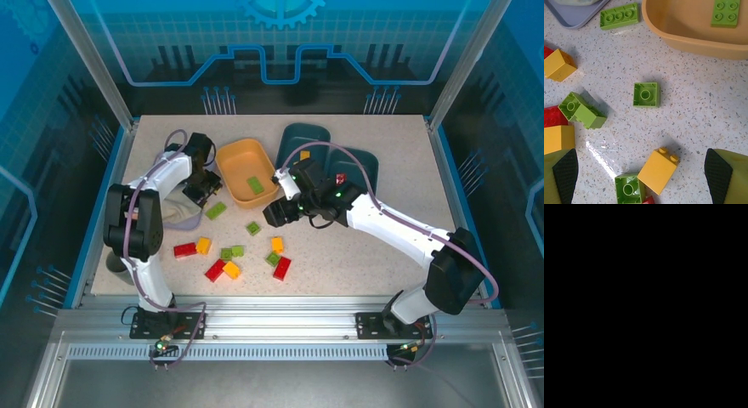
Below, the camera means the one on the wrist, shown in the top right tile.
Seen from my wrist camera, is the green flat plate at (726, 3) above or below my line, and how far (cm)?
5.8 centimeters up

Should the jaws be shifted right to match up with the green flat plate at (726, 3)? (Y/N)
Y

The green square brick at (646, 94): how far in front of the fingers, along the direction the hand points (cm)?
15.9 centimeters

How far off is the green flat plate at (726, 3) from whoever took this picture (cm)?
25.8 centimeters

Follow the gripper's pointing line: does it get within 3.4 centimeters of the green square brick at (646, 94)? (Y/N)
N

